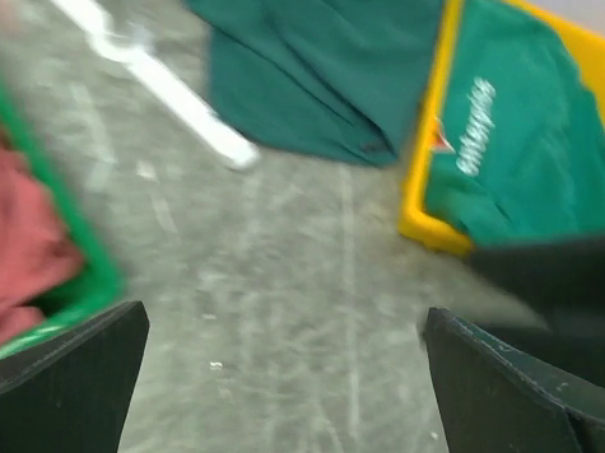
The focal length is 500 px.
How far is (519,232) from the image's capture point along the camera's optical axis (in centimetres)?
54.0

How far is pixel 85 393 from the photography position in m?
0.108

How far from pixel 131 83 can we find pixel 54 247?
217 millimetres

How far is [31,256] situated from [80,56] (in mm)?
245

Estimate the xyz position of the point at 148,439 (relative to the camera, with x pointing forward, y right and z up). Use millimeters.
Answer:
(410, -130, -180)

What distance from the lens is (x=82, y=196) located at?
47.8 cm

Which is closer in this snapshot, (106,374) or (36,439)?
(36,439)

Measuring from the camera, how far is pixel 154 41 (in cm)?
56.8

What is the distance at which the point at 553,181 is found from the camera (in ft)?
1.823

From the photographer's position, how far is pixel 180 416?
423 mm

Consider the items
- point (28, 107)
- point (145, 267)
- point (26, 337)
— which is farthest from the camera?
point (28, 107)

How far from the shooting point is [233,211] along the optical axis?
1.673ft

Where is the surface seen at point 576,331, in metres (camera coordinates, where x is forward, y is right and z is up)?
(0.172, 0.097, -0.037)

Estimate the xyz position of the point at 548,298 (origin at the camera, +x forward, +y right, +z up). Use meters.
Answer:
(0.260, 0.131, -0.038)

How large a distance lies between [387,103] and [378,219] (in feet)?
0.429

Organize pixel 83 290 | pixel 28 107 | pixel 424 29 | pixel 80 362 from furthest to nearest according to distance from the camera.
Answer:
pixel 424 29 > pixel 28 107 > pixel 83 290 > pixel 80 362

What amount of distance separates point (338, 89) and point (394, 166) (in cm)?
10.7

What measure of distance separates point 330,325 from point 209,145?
0.722 ft

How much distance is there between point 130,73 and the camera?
527 millimetres

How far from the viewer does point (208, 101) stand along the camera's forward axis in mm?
542

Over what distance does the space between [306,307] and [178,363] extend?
0.132 metres

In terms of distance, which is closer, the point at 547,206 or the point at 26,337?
the point at 26,337

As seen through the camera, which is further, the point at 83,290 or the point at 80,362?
the point at 83,290
